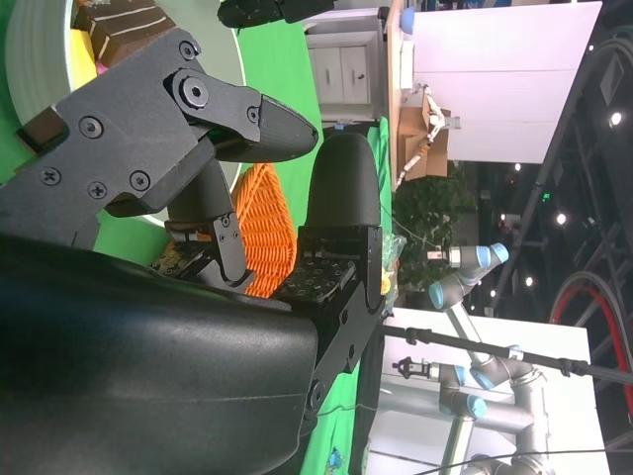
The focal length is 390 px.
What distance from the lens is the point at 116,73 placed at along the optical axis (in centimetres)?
7.5

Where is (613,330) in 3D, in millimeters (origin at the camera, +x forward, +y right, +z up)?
(3406, 2612, -837)

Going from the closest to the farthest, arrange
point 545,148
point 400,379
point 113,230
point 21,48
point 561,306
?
1. point 21,48
2. point 113,230
3. point 400,379
4. point 545,148
5. point 561,306

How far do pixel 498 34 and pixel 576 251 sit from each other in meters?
3.163

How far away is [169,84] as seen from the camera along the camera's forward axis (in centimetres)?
8.4

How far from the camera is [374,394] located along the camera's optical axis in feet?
4.245

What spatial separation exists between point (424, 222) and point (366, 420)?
292.1cm

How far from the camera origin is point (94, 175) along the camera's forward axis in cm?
7.2

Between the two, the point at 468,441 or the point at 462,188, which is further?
the point at 462,188

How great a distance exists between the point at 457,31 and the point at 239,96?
7.309 ft

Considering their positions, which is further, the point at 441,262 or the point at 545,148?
the point at 545,148

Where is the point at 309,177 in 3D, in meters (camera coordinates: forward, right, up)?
(0.826, -0.029, 0.127)

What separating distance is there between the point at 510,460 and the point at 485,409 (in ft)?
0.902

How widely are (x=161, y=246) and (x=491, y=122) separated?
2.301 m

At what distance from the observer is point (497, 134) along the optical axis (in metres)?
2.309

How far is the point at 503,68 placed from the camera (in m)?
2.034

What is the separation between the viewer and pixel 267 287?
518mm

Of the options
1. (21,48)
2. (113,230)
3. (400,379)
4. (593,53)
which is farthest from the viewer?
(593,53)

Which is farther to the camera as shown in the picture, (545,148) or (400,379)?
(545,148)

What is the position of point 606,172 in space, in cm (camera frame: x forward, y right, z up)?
(346.3, 259.2, 58.4)

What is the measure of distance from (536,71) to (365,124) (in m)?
1.304

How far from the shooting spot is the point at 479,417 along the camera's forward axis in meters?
1.320

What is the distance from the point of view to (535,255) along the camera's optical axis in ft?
15.670
